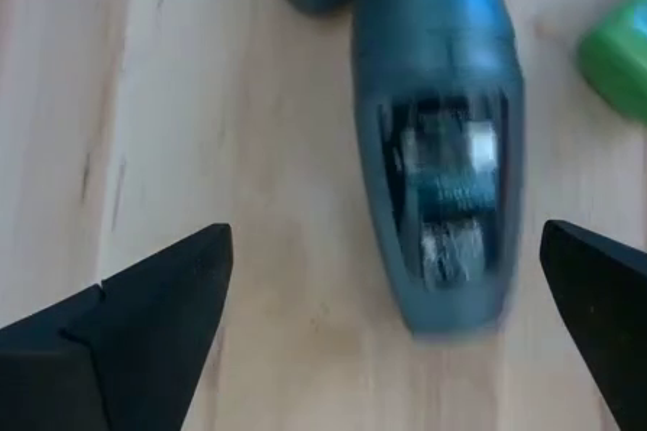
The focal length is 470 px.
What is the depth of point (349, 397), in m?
0.147
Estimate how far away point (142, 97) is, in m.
0.161
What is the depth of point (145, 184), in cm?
15.7
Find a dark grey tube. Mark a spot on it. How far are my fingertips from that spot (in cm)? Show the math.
Where the fingertips would meet: pixel (400, 251), depth ≈ 10.9 cm
Dark grey tube: pixel (436, 158), depth ≈ 11.7 cm
Forward = object depth − fingertip depth = 11.7 − 10.9 = 0.8 cm
Right of the fingertips ≈ 1.0 cm
Down from the fingertips ≈ -2.2 cm
Distance = √(forward² + right² + down²) = √(0.8² + 1.0² + (-2.2)²) = 2.5 cm
